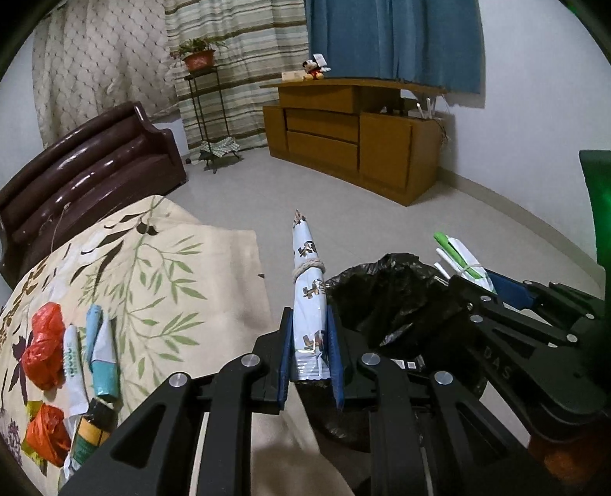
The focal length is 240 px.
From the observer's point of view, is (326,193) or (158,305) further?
(326,193)

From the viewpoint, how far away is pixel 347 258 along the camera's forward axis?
1.019 metres

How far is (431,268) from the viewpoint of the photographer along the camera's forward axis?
29.6cm

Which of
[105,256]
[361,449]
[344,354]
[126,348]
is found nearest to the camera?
[344,354]

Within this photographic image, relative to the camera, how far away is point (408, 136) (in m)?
1.004

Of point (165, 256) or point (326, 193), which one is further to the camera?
point (326, 193)

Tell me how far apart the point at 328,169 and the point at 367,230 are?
0.667m

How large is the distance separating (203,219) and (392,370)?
1497 mm

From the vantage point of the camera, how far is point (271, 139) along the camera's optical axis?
1.891 m

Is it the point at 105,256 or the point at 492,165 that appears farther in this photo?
the point at 492,165

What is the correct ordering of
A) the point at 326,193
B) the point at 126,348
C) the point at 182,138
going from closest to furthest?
the point at 126,348 → the point at 326,193 → the point at 182,138

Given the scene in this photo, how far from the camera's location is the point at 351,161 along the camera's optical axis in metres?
1.396

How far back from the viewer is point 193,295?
0.169 m

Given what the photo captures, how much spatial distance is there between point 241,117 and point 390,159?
1.587 meters

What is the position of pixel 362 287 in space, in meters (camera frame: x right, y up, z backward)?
(0.079, -0.055, -0.320)

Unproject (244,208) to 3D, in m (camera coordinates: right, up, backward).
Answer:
(-0.373, 0.242, -1.423)

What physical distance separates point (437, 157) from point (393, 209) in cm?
49.3

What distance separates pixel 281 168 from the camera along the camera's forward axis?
182.0cm

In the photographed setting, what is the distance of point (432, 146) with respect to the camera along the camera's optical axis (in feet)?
3.804

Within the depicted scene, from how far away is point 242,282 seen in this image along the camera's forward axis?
0.201 m

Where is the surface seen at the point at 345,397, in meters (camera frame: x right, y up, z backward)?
(0.012, -0.044, -0.060)

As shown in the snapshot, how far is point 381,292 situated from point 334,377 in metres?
0.264

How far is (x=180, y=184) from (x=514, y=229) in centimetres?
259.3
